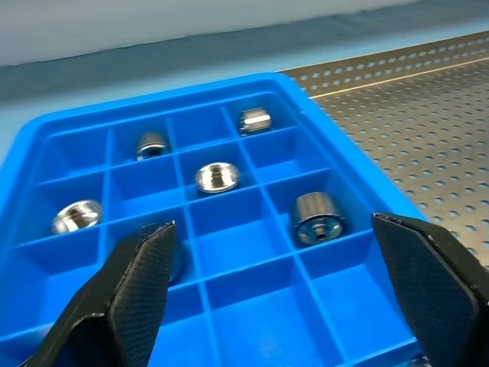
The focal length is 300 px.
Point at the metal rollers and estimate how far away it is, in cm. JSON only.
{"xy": [217, 177], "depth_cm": 22.4}
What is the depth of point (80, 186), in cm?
21.6
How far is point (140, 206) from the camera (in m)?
0.23
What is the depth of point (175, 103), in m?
0.26
